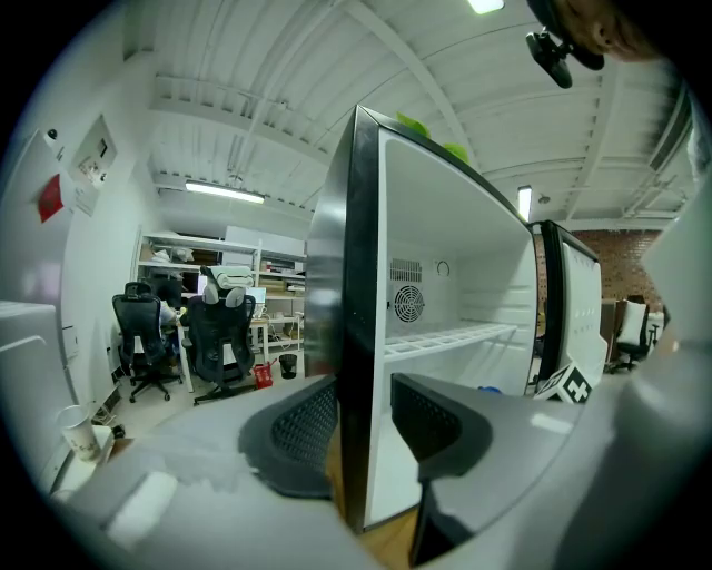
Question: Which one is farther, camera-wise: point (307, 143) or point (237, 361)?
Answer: point (307, 143)

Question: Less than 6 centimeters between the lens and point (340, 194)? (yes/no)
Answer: no

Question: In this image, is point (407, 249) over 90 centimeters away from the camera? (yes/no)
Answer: no

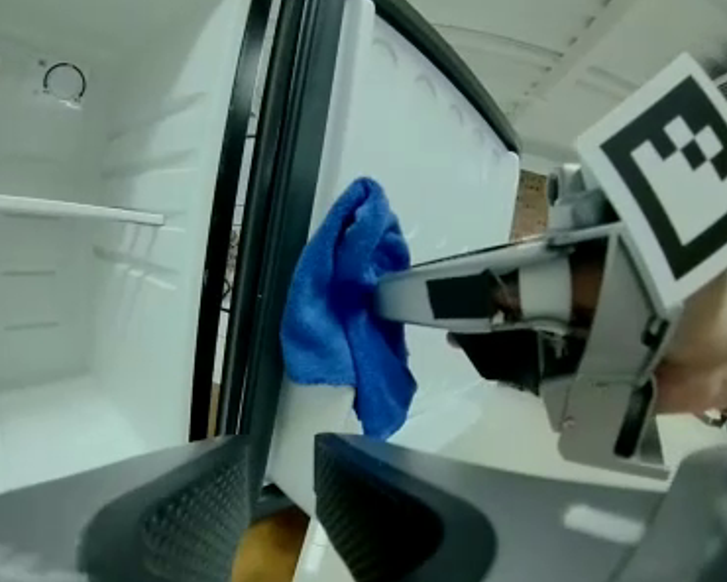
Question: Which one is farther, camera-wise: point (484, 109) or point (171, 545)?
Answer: point (484, 109)

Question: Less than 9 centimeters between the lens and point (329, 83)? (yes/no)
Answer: no

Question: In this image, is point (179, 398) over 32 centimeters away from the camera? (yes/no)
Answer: no

